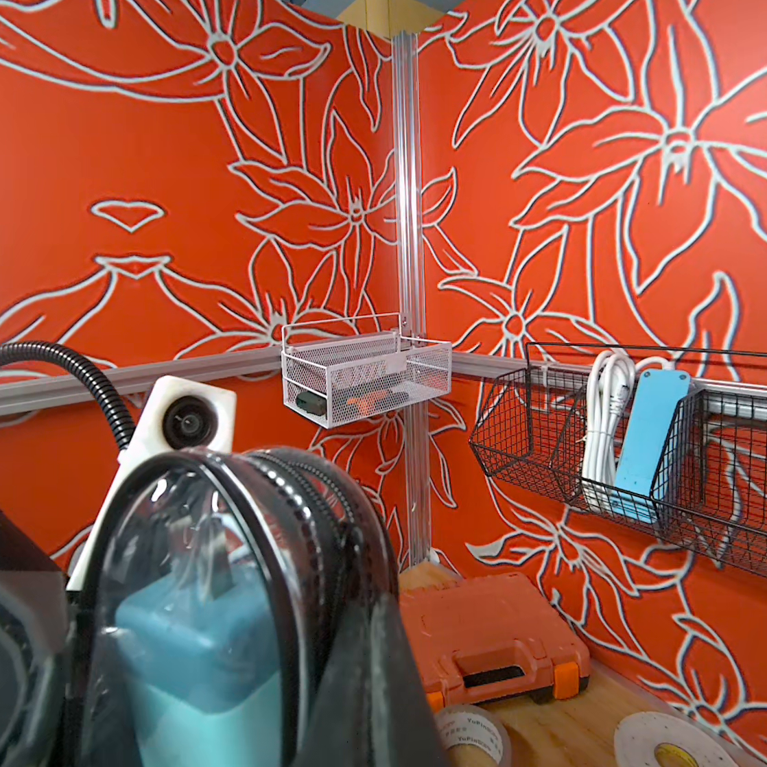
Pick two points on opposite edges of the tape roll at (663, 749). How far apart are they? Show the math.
Physical size ≈ 12.0 cm
Edges: (615, 747), (721, 747)
Size in pixels = 721 − 615 = 106 px
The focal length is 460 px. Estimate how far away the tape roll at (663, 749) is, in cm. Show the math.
Distance = focal length × physical size ÷ size in pixels = 460 × 12.0 ÷ 106 = 52.1 cm
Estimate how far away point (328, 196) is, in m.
0.79
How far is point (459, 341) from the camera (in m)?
0.84
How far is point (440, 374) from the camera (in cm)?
77.2
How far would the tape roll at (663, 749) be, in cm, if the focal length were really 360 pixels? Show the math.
Distance = focal length × physical size ÷ size in pixels = 360 × 12.0 ÷ 106 = 40.8 cm
